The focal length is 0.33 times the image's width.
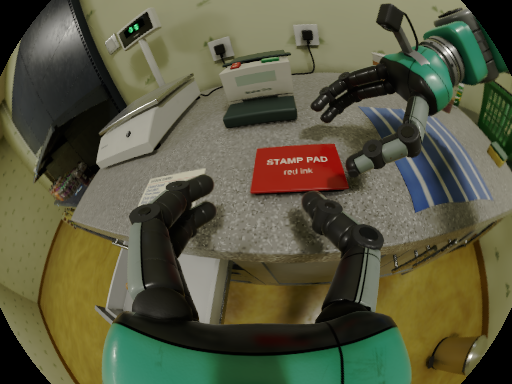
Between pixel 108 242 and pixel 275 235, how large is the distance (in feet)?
7.288

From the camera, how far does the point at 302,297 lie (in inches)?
32.75

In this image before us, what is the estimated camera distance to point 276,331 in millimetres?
29

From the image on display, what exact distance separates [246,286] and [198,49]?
1243mm

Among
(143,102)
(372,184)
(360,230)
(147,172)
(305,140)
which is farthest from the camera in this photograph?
(143,102)

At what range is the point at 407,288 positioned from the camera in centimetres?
64.1

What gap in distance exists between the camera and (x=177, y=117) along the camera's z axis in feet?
1.323

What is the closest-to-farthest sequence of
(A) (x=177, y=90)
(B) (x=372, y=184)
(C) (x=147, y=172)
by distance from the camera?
(B) (x=372, y=184)
(C) (x=147, y=172)
(A) (x=177, y=90)

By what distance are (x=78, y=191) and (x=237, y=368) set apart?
2031 mm

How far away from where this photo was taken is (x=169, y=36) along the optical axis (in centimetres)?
39.4

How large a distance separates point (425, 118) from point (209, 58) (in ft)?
2.260

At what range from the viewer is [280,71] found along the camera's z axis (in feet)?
0.859

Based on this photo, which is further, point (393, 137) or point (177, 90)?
point (177, 90)

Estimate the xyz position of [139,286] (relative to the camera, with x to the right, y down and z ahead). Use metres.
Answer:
(-0.034, 0.027, 0.036)

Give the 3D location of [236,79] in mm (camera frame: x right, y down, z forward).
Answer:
(-39, -223, 283)

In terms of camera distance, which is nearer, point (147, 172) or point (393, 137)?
point (393, 137)

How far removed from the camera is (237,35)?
1.360ft

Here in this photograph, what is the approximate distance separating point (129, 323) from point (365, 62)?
78.9 centimetres

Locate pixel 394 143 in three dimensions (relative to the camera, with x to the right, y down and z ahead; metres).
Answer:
(0.105, -0.037, 0.094)

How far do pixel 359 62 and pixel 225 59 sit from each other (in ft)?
1.681

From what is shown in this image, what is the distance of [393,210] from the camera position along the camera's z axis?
0.485 ft

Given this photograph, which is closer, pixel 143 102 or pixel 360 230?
pixel 360 230

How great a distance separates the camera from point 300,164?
0.646 feet
